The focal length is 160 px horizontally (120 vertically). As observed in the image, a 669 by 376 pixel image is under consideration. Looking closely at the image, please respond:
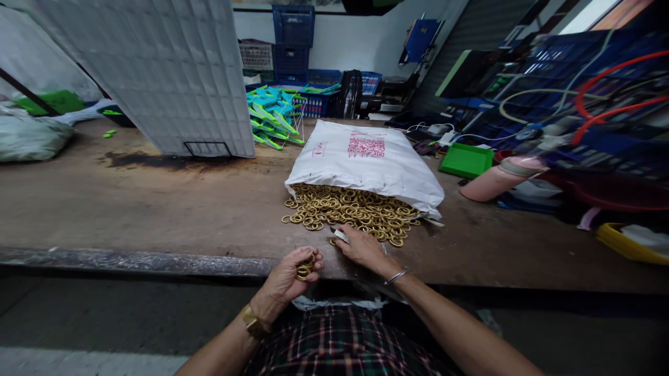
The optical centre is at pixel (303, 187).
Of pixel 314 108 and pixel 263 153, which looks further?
pixel 314 108

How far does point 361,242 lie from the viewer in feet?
1.037

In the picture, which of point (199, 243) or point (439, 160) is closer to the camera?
point (199, 243)

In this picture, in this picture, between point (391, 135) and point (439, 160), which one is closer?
point (439, 160)

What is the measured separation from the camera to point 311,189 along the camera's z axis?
49.7 cm

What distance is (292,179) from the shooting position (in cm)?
43.6

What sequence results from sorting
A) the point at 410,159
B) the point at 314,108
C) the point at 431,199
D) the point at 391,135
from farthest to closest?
1. the point at 314,108
2. the point at 391,135
3. the point at 410,159
4. the point at 431,199

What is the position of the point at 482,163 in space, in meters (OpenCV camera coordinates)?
(0.731, -0.131, 0.665)

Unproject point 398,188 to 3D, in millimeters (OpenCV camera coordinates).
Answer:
(245, 3, 424)

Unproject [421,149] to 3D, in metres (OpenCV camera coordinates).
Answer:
(0.531, -0.227, 0.740)

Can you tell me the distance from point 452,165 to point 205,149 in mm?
975

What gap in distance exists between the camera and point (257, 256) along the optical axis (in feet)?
1.166

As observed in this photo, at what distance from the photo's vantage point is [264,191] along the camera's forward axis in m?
0.517

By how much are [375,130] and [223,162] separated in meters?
0.834

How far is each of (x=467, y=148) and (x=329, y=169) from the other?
73.9cm

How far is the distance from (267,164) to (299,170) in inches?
8.41

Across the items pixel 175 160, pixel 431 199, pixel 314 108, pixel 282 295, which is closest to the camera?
pixel 282 295

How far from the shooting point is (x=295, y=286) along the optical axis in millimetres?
272

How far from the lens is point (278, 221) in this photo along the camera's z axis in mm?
429

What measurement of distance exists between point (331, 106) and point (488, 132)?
95.8 centimetres

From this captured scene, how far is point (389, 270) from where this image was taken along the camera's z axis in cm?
27.2

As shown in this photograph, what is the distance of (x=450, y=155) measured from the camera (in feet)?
2.254

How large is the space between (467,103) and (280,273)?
1075 mm
